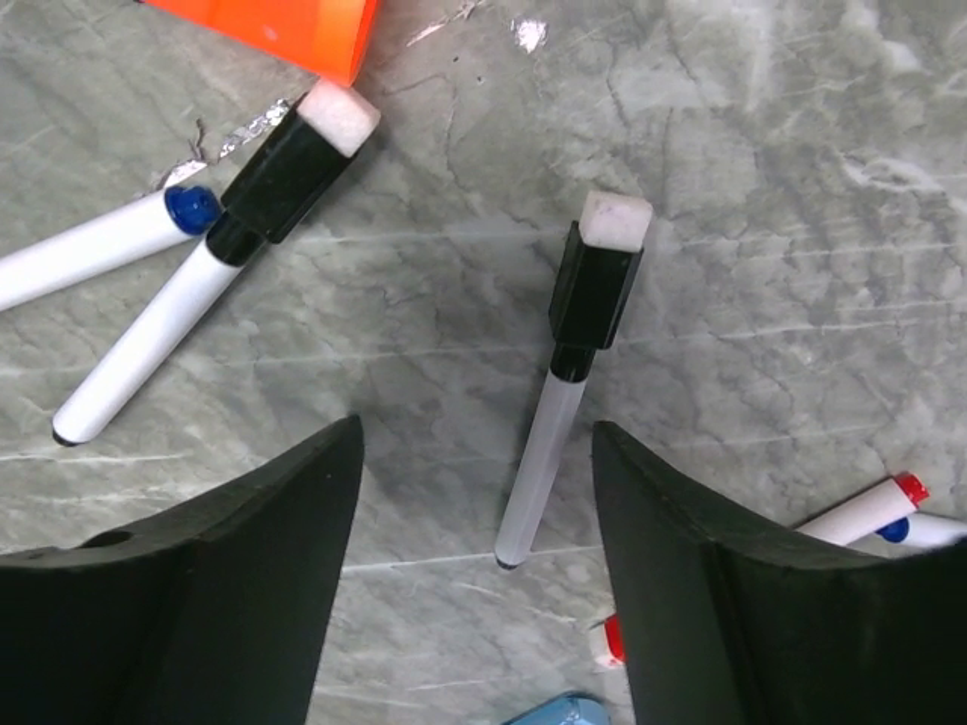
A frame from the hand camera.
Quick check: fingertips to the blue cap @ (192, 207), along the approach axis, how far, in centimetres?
Around 1.1 cm
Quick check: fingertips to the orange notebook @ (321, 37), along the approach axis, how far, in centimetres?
Around 0.9 cm
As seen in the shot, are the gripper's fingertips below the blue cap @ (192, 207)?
Yes
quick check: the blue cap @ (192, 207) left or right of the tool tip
Left
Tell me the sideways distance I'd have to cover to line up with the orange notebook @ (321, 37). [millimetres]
Left 20 mm
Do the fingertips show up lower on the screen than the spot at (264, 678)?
No
